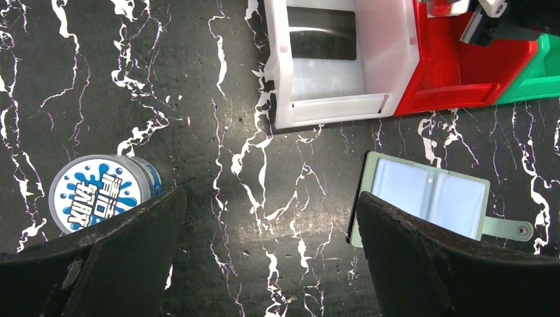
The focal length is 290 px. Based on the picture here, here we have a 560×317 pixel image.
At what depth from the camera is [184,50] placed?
283 mm

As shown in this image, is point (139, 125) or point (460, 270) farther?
point (139, 125)

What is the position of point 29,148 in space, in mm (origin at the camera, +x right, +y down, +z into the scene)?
(-228, -9, 256)

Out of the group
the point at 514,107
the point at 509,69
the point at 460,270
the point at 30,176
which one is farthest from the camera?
the point at 514,107

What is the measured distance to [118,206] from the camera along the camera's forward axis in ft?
0.679

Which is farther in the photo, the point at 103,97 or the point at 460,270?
the point at 103,97

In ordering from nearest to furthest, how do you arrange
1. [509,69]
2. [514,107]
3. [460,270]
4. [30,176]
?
[460,270] < [30,176] < [509,69] < [514,107]

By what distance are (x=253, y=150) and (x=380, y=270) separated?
7.83 inches

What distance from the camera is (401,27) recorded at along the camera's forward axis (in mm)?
245

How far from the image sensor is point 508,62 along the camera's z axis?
28.3 centimetres

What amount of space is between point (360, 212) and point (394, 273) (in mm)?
44

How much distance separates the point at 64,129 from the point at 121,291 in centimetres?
24.0

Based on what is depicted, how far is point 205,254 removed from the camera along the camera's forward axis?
287 millimetres

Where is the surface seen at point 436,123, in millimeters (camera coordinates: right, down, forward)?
(180, -41, 338)

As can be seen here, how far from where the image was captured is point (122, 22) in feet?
0.893

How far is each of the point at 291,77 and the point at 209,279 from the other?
0.686ft

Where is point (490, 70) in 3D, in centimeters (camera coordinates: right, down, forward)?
(21.8, -9.1, 30.2)

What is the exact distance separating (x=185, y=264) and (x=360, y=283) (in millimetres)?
188

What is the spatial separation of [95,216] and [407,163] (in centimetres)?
30.4

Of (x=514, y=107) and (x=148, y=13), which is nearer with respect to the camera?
(x=148, y=13)

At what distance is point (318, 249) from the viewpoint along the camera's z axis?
0.309 m

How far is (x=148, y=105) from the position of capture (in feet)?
0.907

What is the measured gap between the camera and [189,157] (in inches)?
11.17
